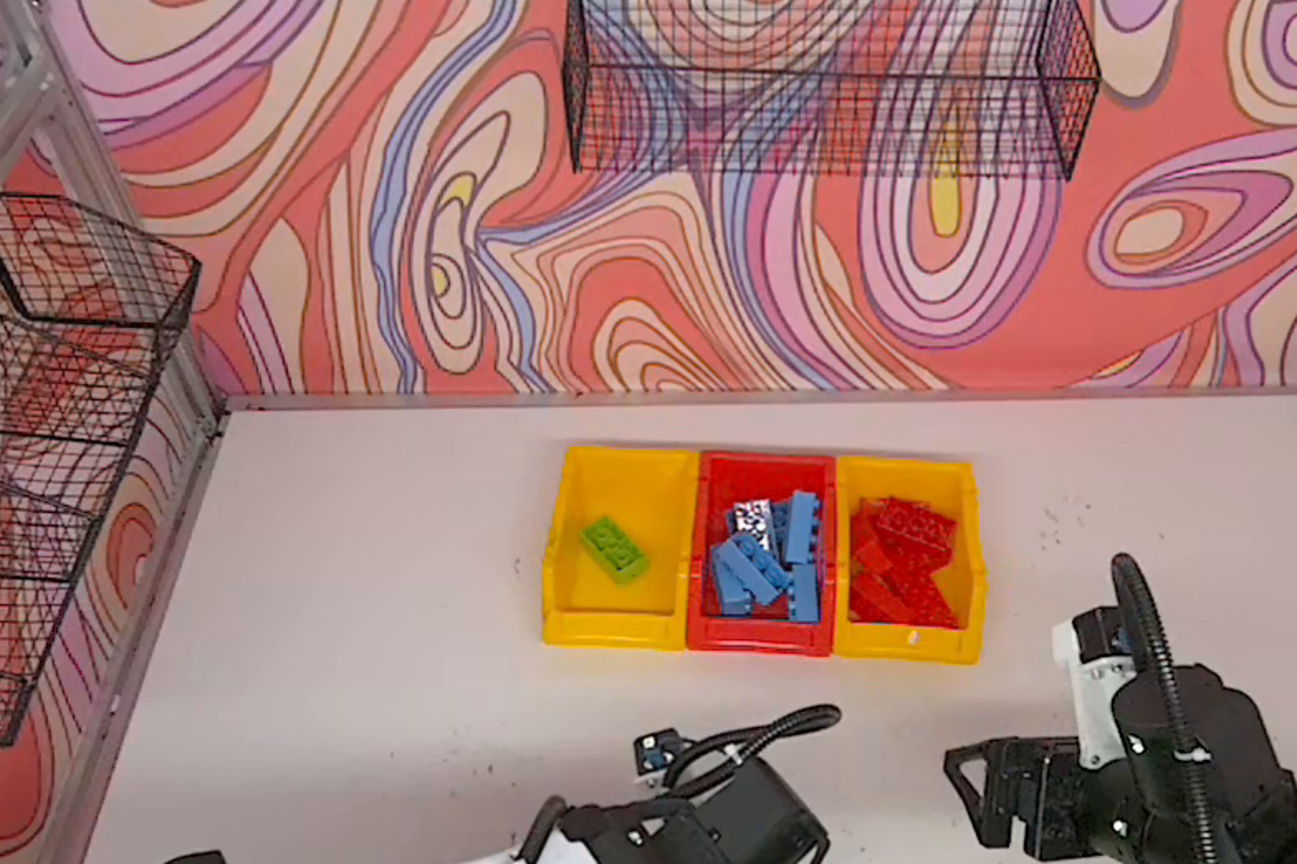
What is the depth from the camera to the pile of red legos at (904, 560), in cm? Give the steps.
Edges: (904, 497), (904, 624)
Real size ~ 11.8 cm
Apparent size = 624 - 497 = 127 px
Focal length ~ 1210 px
Depth = focal length * real size / apparent size = 1210 * 11.8 / 127 = 112.4 cm
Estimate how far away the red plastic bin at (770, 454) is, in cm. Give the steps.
Edges: (703, 452), (836, 457)
Real size ~ 11.9 cm
Apparent size = sqrt((836 - 703)**2 + (457 - 452)**2) = 133 px
Depth = focal length * real size / apparent size = 1210 * 11.9 / 133 = 108.3 cm
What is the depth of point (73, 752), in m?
1.03
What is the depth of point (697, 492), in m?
1.07
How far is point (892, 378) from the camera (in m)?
1.28
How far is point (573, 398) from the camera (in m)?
1.27
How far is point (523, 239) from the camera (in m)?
1.15
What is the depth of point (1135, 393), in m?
1.29
